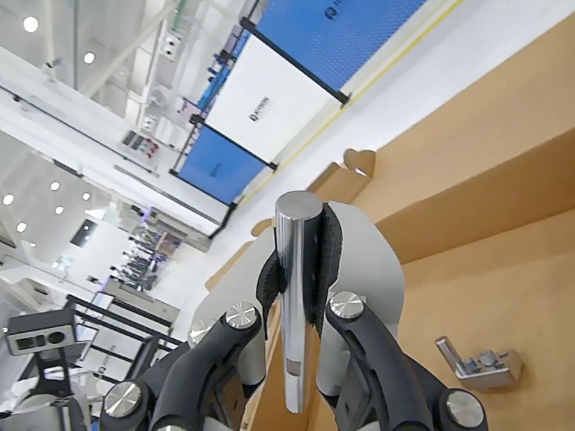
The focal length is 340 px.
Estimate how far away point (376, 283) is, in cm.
9.5
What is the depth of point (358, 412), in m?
0.08
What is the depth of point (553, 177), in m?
0.23
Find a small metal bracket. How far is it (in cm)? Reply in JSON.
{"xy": [479, 365], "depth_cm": 22.5}
